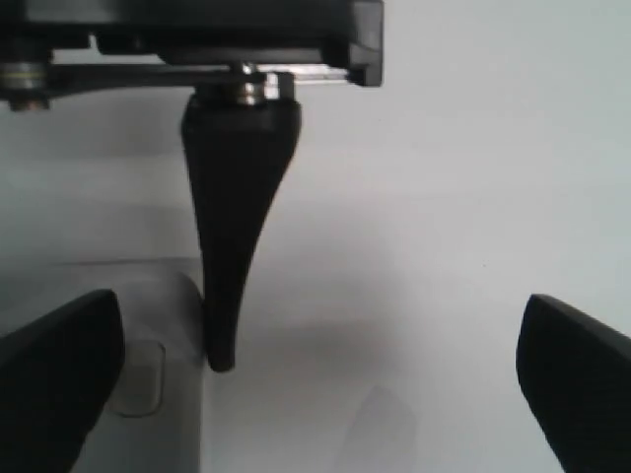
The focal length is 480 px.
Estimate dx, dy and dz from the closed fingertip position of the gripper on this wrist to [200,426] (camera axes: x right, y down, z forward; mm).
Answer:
(-30, 19, 4)

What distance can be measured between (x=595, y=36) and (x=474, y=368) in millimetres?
182

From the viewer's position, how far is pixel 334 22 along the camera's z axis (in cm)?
10.1

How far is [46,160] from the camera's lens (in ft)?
0.611

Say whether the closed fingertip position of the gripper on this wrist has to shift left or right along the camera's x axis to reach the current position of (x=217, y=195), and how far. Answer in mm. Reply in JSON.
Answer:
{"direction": "left", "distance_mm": 21}

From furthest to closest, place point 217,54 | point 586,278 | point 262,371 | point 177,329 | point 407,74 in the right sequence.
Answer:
point 407,74 → point 586,278 → point 262,371 → point 177,329 → point 217,54

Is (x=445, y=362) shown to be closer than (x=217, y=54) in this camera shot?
No

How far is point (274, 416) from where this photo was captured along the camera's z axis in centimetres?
15.2

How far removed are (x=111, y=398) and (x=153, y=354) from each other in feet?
0.046

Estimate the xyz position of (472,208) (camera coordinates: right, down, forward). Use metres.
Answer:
(0.063, -0.004, 0.192)

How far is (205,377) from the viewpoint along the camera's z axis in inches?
5.22

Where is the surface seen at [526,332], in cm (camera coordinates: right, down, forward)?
(5.1, 2.7, 11.7)

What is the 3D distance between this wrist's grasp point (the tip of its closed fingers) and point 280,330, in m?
0.046

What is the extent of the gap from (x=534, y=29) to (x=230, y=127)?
208 mm

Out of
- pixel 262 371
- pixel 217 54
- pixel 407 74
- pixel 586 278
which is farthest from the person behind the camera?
pixel 407 74

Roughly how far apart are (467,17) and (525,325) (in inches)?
6.98

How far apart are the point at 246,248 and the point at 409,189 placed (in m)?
0.102

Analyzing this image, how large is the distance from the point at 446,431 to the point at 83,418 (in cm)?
10.7

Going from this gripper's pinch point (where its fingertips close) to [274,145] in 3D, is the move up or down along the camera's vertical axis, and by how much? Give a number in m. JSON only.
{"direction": "up", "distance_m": 0.048}

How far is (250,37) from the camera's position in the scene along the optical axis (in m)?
0.098

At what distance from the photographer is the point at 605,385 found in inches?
3.51

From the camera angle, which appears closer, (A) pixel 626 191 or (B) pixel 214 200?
(B) pixel 214 200

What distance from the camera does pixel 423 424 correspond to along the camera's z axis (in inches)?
6.11

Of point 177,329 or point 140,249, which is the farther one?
point 140,249

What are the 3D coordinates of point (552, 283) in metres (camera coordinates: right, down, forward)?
(0.088, 0.024, 0.181)

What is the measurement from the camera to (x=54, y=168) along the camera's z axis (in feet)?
0.606

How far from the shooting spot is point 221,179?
0.098 m
